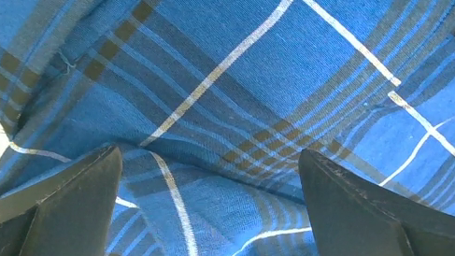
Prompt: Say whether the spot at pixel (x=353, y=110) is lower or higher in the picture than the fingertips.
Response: higher

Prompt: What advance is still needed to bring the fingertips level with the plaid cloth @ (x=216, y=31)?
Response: approximately 1.5 in

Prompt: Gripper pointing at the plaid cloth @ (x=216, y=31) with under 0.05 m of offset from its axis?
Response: yes

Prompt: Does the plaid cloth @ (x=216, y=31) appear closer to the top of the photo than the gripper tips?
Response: yes

